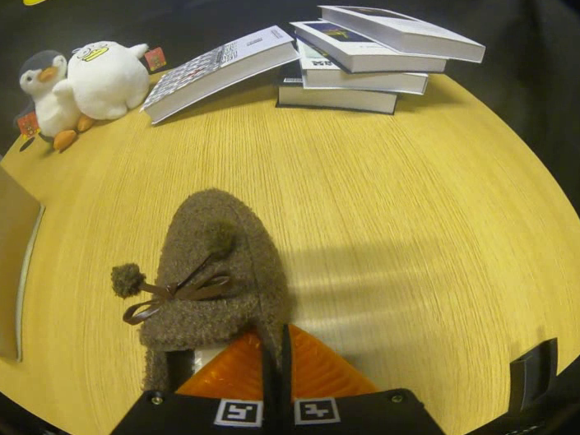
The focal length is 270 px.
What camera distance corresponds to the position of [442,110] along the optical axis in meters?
0.31

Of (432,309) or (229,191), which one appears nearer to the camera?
(432,309)

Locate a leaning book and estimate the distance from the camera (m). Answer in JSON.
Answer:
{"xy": [216, 73], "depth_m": 0.300}

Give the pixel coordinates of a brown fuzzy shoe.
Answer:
(216, 270)

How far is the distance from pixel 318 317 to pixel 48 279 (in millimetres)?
314

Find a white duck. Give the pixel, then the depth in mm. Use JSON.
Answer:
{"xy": [105, 80], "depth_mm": 318}

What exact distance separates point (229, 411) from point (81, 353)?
232 mm

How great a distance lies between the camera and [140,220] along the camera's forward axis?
252mm

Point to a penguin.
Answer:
[48, 98]

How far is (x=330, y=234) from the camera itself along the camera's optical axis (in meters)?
0.22

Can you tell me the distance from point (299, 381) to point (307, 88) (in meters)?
0.34

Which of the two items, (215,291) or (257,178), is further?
(257,178)

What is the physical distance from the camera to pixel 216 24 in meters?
0.42

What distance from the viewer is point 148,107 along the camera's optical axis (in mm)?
318

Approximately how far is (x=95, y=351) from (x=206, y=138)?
302mm

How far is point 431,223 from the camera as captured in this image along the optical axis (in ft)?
0.70

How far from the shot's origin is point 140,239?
0.24m

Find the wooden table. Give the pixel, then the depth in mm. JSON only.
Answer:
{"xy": [401, 229], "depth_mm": 214}

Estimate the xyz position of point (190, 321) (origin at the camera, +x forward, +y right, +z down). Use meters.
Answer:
(0.124, -0.051, 0.062)

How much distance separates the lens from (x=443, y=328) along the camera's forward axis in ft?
0.54

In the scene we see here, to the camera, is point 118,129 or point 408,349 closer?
point 408,349

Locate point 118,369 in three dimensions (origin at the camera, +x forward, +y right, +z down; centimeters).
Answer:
(16.7, -15.1, 15.5)
